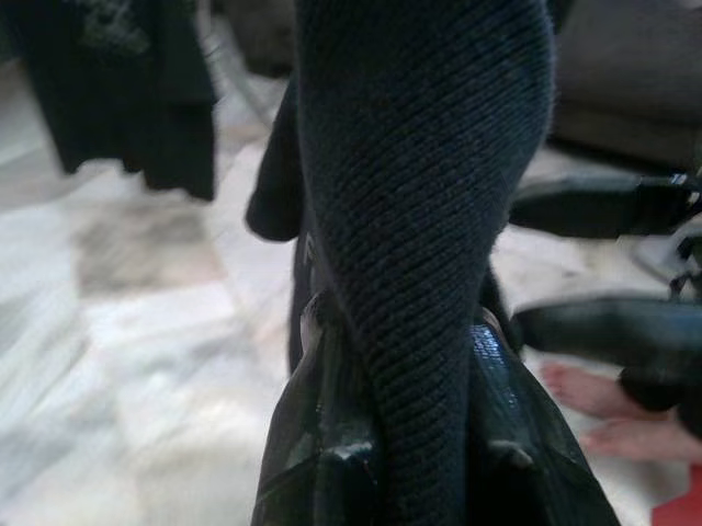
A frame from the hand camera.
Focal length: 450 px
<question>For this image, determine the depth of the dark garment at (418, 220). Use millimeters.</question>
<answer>About 56 millimeters</answer>
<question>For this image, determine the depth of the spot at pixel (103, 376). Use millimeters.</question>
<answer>About 868 millimeters</answer>
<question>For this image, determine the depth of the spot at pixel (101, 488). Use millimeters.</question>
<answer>About 742 millimeters</answer>
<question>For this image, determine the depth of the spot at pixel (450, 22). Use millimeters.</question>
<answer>About 55 millimeters</answer>
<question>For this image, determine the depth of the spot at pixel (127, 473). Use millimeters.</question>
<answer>About 757 millimeters</answer>
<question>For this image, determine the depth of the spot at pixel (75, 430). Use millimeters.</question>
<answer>About 803 millimeters</answer>
